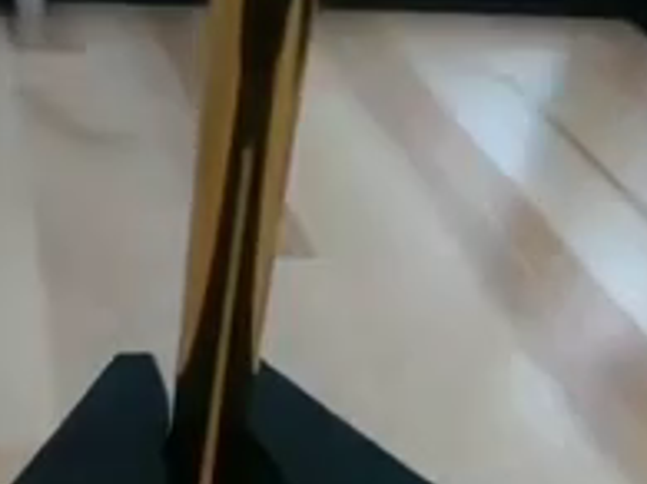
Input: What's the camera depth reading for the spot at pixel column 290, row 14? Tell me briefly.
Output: Its depth is about 76 mm.
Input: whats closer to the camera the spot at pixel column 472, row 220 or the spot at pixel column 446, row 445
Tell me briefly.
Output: I'd say the spot at pixel column 446, row 445.
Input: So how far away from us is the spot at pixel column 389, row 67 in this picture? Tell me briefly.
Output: Roughly 495 mm from the viewpoint.
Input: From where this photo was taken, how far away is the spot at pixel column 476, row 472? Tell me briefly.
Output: Maybe 281 mm.
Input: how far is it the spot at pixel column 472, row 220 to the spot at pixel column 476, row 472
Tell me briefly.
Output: roughly 126 mm
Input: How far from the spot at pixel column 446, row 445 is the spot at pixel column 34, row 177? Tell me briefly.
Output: Around 165 mm, point to point.
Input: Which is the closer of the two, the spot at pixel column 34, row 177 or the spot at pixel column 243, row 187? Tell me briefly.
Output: That's the spot at pixel column 243, row 187.
